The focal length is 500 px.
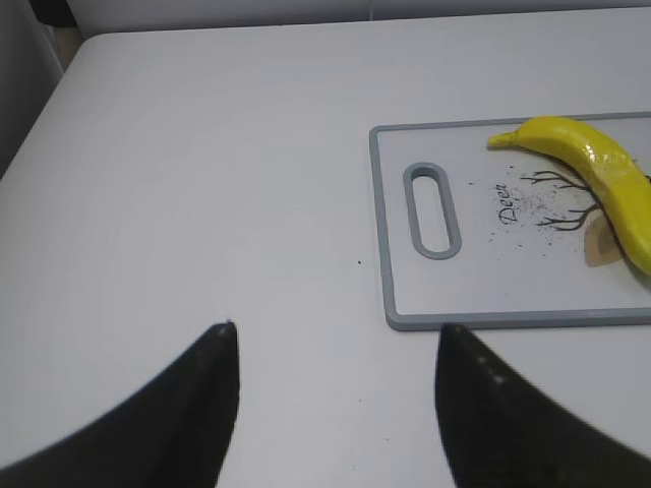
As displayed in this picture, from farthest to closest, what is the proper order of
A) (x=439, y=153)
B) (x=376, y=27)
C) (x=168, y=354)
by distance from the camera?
1. (x=376, y=27)
2. (x=439, y=153)
3. (x=168, y=354)

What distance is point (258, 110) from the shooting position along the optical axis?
0.547 m

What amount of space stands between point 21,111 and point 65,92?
82 mm

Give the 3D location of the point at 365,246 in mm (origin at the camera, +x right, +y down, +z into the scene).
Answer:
(31, 14, 422)

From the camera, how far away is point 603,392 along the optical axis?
335 millimetres

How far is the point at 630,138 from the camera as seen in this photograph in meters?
0.480

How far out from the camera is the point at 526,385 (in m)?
0.090

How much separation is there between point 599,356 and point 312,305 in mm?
207

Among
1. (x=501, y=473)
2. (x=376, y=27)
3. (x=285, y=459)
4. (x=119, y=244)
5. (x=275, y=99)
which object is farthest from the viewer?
(x=376, y=27)

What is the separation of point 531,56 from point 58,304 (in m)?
0.548

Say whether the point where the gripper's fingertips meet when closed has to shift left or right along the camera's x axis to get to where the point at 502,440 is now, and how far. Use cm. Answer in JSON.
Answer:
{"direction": "right", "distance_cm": 2.5}

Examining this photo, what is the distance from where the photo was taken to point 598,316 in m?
0.364

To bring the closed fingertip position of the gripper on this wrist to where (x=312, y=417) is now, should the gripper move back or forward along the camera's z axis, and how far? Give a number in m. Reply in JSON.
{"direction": "forward", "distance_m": 0.215}

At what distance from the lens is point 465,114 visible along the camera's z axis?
0.522 metres

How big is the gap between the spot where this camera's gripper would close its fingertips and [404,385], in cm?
24.3

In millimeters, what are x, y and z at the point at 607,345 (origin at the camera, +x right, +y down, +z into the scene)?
(197, 82, 356)

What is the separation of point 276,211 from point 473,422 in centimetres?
37.0

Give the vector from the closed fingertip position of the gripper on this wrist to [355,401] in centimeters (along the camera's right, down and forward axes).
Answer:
(1.6, 8.4, 22.0)

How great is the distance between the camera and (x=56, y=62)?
2.227 feet

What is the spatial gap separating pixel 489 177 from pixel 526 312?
0.458ft

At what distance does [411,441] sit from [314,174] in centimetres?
25.5

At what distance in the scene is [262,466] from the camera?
31.8cm

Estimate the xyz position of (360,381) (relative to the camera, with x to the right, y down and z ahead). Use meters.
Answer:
(0.022, 0.106, 0.349)

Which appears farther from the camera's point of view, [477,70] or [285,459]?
[477,70]

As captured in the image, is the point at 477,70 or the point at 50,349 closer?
the point at 50,349

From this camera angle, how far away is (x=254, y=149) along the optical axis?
0.507 metres

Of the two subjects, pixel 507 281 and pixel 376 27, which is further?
pixel 376 27
